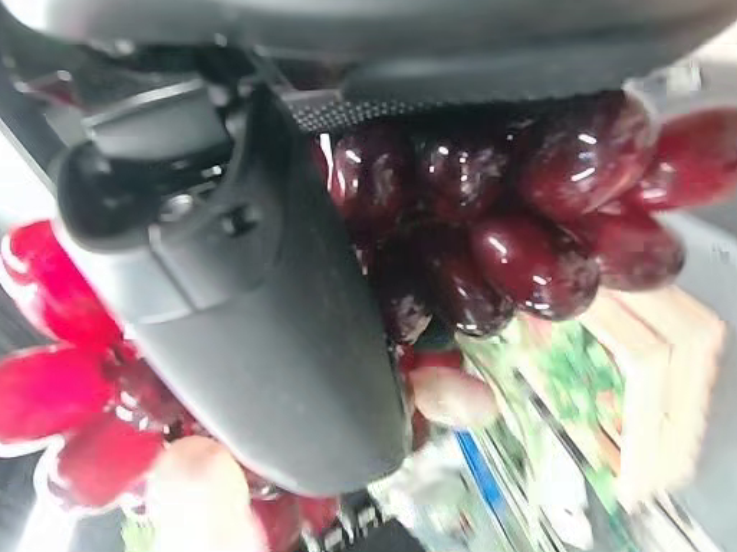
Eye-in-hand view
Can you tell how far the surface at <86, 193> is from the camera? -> 2.4 inches
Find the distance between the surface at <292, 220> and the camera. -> 2.5 inches
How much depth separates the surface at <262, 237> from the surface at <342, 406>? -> 1.0 inches
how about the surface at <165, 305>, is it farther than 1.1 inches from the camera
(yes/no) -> Yes
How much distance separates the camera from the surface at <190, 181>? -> 2.4 inches
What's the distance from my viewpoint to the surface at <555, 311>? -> 4.0 inches
